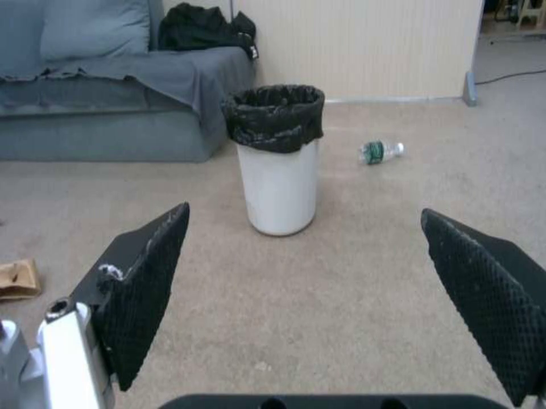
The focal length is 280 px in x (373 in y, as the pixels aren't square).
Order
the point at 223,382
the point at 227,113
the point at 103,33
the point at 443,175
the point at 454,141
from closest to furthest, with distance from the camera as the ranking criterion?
the point at 223,382 → the point at 227,113 → the point at 443,175 → the point at 454,141 → the point at 103,33

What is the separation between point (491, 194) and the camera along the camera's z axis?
0.806 meters

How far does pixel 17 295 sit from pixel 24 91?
89.7 cm

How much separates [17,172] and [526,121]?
224.8 cm

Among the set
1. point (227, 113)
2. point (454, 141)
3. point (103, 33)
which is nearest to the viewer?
point (227, 113)

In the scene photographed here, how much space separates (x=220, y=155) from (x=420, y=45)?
1182mm

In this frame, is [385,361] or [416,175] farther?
[416,175]

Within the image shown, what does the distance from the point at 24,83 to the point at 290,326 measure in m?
1.377

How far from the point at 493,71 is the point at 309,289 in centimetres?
213.2

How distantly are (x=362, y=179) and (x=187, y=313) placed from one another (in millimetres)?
644

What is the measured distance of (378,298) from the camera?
1.851 feet

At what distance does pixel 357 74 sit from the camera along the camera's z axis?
5.337 ft

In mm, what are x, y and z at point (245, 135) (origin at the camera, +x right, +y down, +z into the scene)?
(-65, -129, 648)

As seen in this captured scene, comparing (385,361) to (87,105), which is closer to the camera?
(385,361)

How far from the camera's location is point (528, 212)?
0.726 meters

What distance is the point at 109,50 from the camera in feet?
4.805

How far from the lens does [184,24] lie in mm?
1542

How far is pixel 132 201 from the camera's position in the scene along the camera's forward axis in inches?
37.62

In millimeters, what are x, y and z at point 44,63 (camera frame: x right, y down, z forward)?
(-1304, -621, 1562)

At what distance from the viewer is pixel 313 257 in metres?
0.673

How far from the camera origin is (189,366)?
48.2cm

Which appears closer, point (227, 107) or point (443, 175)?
point (227, 107)

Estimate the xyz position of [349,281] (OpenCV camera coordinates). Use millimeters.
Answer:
(162, 116, 603)
